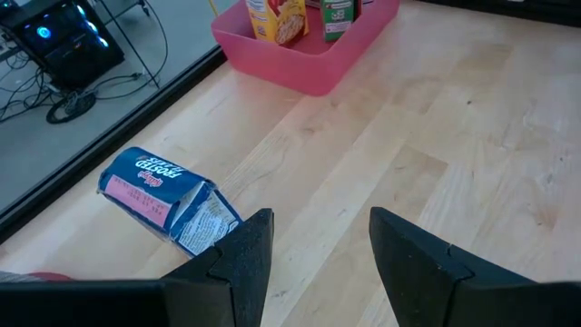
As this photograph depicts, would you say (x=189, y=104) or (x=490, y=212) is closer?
(x=490, y=212)

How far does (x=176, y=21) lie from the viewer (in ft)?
8.03

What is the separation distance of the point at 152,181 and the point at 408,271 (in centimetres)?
15.4

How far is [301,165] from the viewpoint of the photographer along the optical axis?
317 millimetres

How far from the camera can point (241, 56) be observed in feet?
1.29

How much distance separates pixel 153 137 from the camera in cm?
38.2

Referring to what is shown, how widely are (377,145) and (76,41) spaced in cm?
238.3

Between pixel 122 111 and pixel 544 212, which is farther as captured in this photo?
pixel 122 111

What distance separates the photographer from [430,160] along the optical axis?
29.4 cm

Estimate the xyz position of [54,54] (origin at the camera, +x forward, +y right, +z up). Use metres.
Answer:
(1.875, -1.542, 0.725)

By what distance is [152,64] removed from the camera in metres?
2.09

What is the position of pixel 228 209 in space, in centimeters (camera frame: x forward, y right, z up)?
(20.1, -4.4, -2.9)

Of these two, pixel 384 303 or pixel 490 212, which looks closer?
pixel 384 303

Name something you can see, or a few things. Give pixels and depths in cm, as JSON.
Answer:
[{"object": "blue packet", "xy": [168, 196], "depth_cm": 16.9}]

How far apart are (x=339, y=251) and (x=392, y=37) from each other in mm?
325

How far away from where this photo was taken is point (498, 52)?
1.215ft

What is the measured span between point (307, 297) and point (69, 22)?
7.952 ft

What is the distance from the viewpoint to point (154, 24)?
2.48 meters
